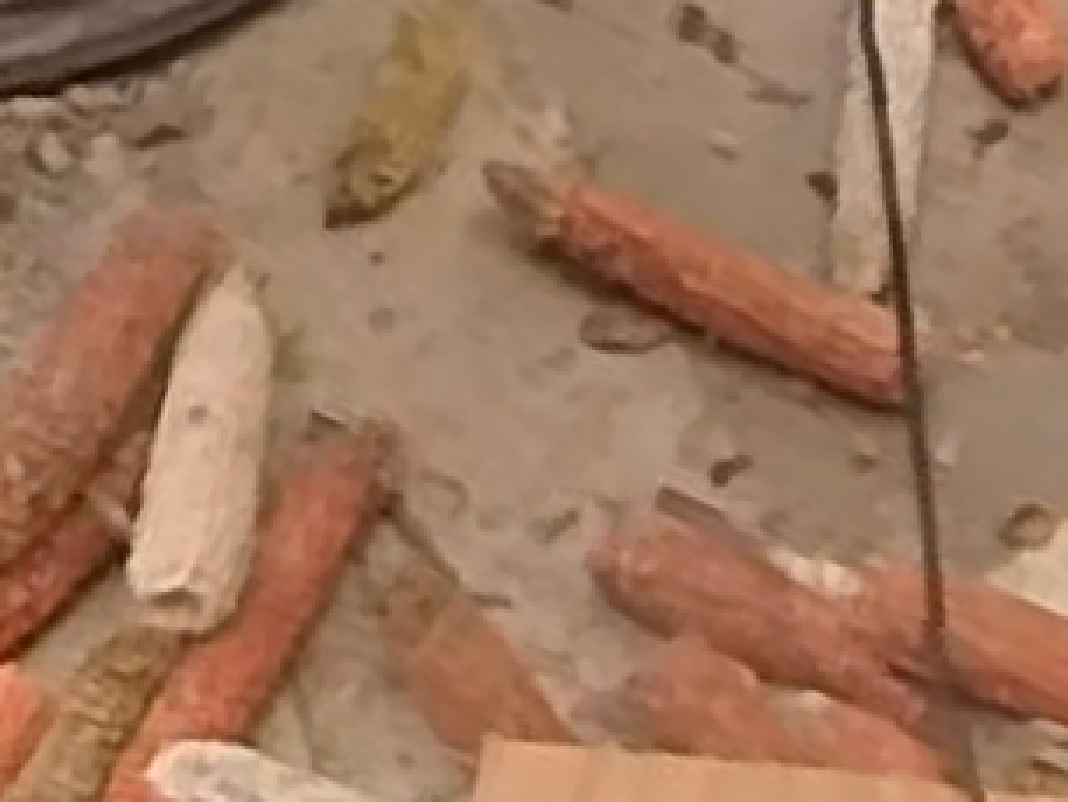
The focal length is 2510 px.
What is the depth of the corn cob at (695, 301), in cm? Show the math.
Edges: (491, 192), (900, 367)
Physical size: about 13.3 cm
Size in the image = sqrt((900 - 491)^2 + (367 - 192)^2) = 445 px
Distance = focal length * physical size / size in the image = 2510 * 13.3 / 445 = 75.0 cm
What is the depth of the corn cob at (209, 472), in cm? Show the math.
Edges: (246, 271), (172, 632)
Physical size: about 10.2 cm
Size in the image = sqrt((246 - 172)^2 + (632 - 271)^2) = 369 px
Distance = focal length * physical size / size in the image = 2510 * 10.2 / 369 = 69.4 cm
